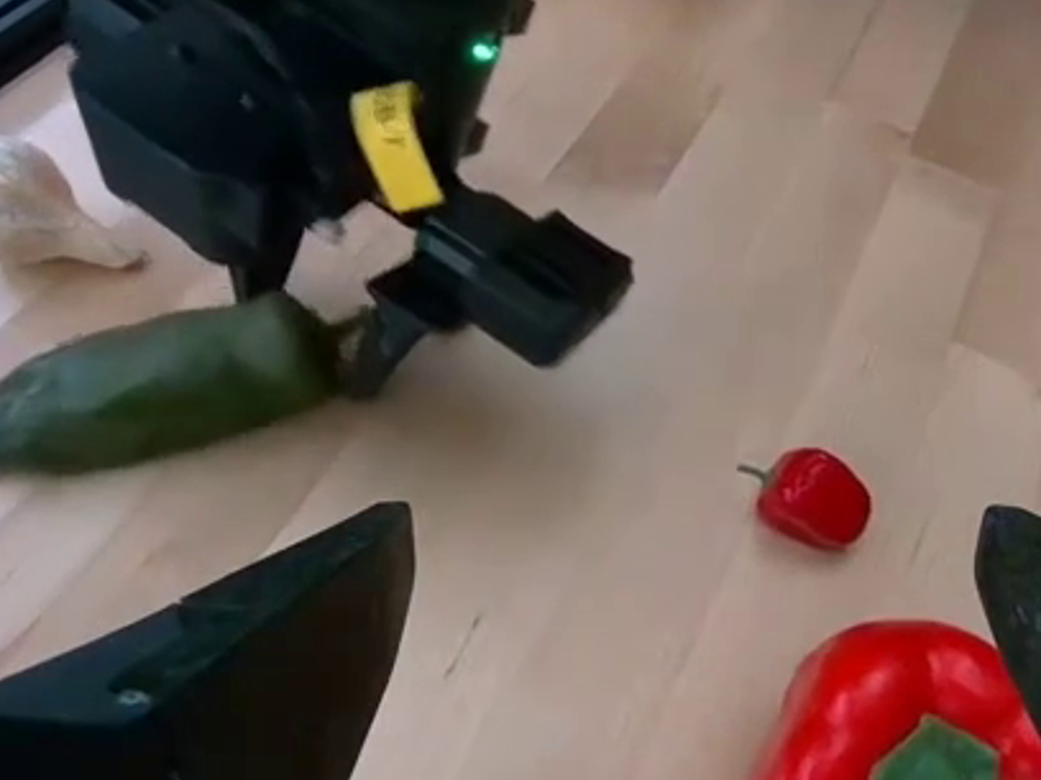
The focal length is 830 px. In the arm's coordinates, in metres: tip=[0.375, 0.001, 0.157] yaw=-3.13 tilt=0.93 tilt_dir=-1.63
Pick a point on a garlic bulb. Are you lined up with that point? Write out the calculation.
Garlic bulb: at (14, 221)
Where the gripper would land if lowered vertically: (609, 768)
Gap right in the image ≈ -0.221 m
Gap up in the image ≈ 0.174 m
Image right, in the arm's axes = (cos(yaw), sin(yaw)) = (cos(-3.13), sin(-3.13)) = (-1.000, -0.012)
Image up, in the arm's axes = (-sin(yaw), cos(yaw)) = (0.012, -1.000)
Move = gap right * image right + gap up * image up = -0.221 * (-1.000, -0.012) + 0.174 * (0.012, -1.000) = (0.223, -0.171) m
New position = tip + move = (0.375, 0.001) + (0.223, -0.171) = (0.598, -0.170) m
Length of the move = sqrt(0.223^2 + (-0.171)^2) = 0.281 m
Lined up (within 0.02 m)? 0.281 >= 0.02, so no
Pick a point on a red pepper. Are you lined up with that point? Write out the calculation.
Red pepper: at (814, 497)
Where the gripper would land if lowered vertically: (609, 768)
Gap right in the image ≈ 0.066 m
Gap up in the image ≈ 0.081 m
Image right, in the arm's axes = (cos(yaw), sin(yaw)) = (cos(-3.13), sin(-3.13)) = (-1.000, -0.012)
Image up, in the arm's axes = (-sin(yaw), cos(yaw)) = (0.012, -1.000)
Move = gap right * image right + gap up * image up = 0.066 * (-1.000, -0.012) + 0.081 * (0.012, -1.000) = (-0.065, -0.082) m
New position = tip + move = (0.375, 0.001) + (-0.065, -0.082) = (0.310, -0.081) m
Length of the move = sqrt((-0.065)^2 + (-0.082)^2) = 0.105 m
Lined up (within 0.02 m)? 0.105 >= 0.02, so no
